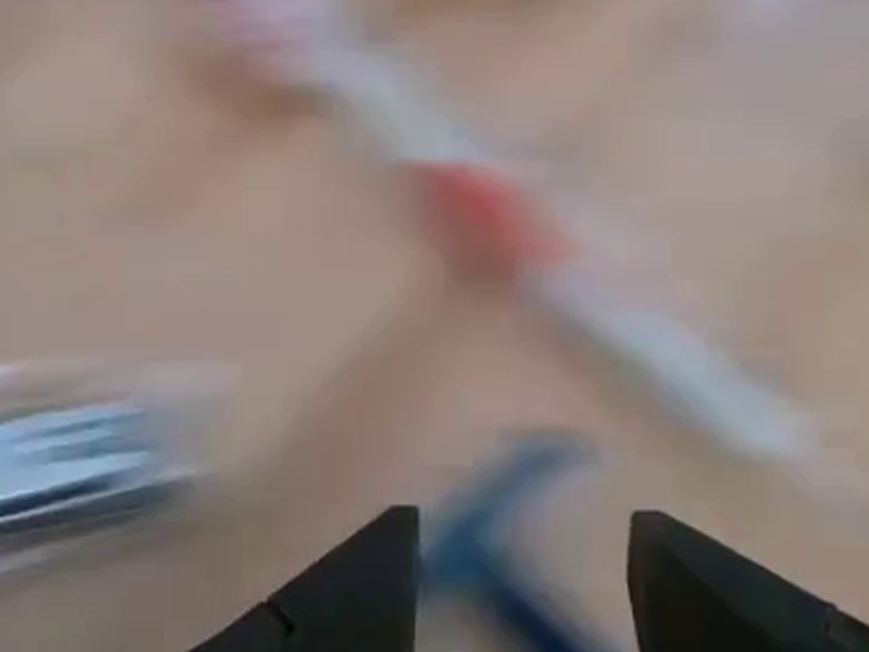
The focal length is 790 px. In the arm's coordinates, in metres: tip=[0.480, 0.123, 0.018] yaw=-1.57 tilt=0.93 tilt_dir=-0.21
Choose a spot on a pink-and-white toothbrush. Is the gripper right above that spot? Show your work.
Pink-and-white toothbrush: pixel (266, 13)
Spot straight below the gripper: (482, 595)
Offset right in the image ≈ -0.055 m
Offset up in the image ≈ 0.136 m
Image right, in the arm's axes = (cos(yaw), sin(yaw)) = (cos(-1.57), sin(-1.57)) = (0.001, -1.000)
Image up, in the arm's axes = (-sin(yaw), cos(yaw)) = (1.000, 0.001)
Move = offset right × image right + offset up × image up = -0.055 × (0.001, -1.000) + 0.136 × (1.000, 0.001) = (0.136, 0.055) m
Goal = tip + move = (0.480, 0.123) + (0.136, 0.055) = (0.616, 0.178) m
Length of the move = √(0.136² + 0.055²) = 0.147 m
Lined up (within 0.02 m)? 0.147 ≥ 0.02, so no
